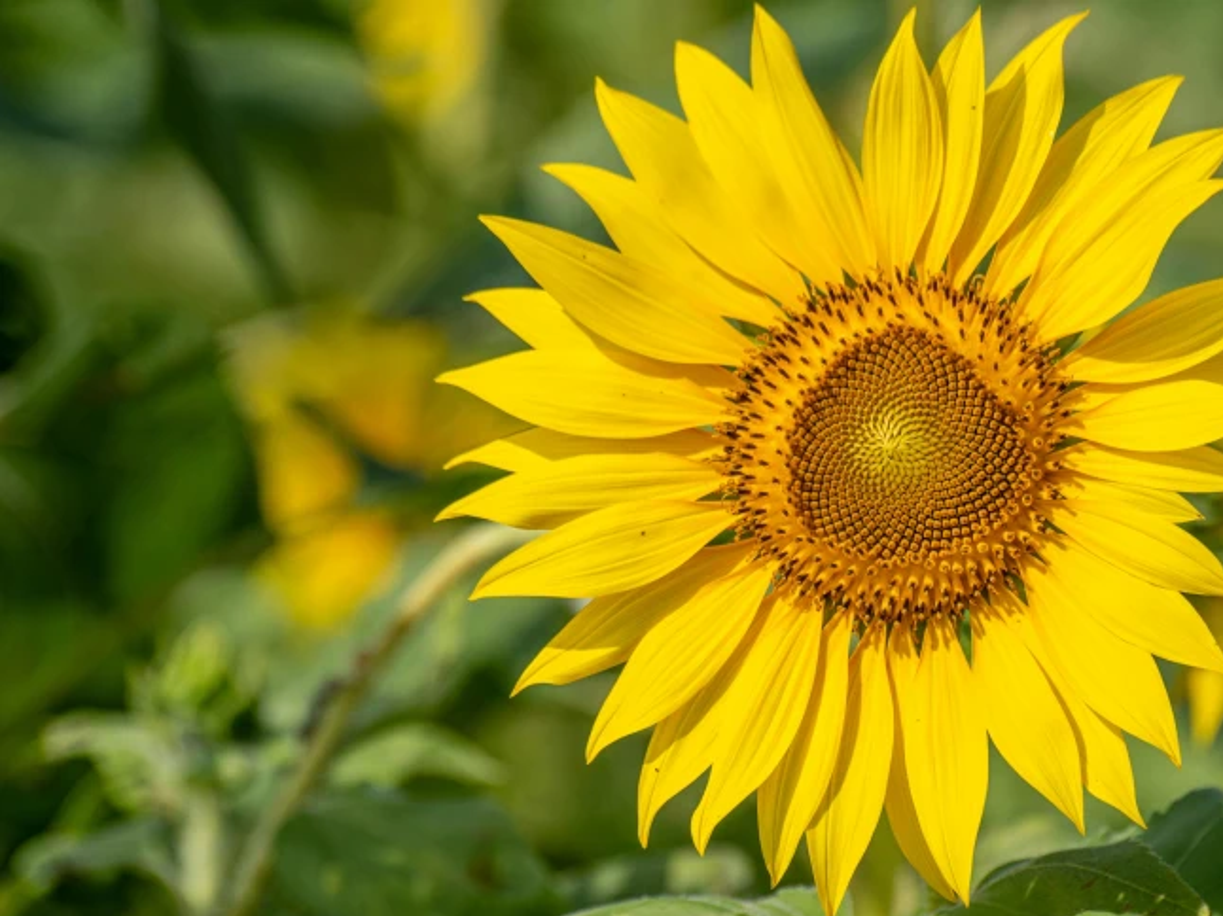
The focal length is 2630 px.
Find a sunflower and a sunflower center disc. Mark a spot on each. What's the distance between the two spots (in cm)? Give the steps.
Sunflower: pixel (877, 441), depth ≈ 48.5 cm
Sunflower center disc: pixel (896, 445), depth ≈ 48.4 cm
Difference in the image plane ≈ 0.3 cm
Depth difference = 48.5 − 48.4 = 0.1 cm
Straight-line distance = √(difference in the image plane² + depth difference²) = √(0.3² + 0.1²) = 0.3 cm
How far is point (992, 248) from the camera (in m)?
0.476
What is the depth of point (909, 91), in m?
0.461
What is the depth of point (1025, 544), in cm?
47.3
